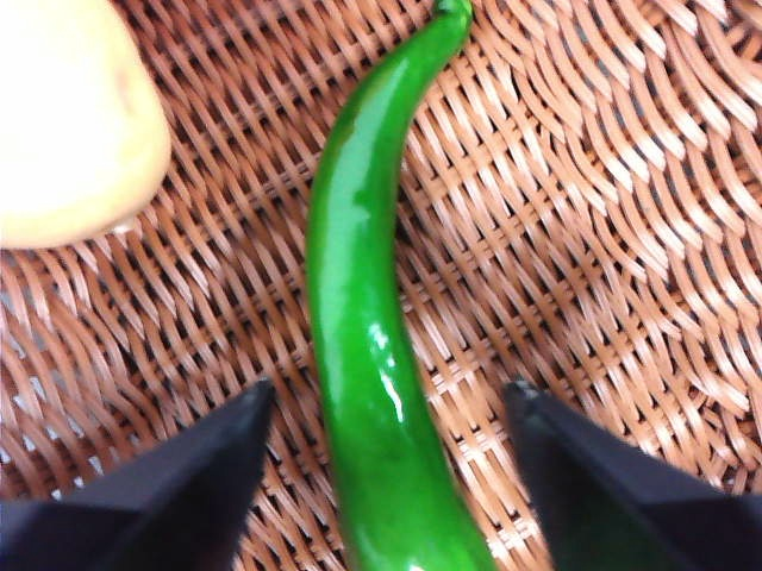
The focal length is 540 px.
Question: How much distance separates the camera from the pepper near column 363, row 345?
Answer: 11.9 centimeters

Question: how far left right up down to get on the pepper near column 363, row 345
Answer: 0.6 centimeters to the left / 1.8 centimeters up

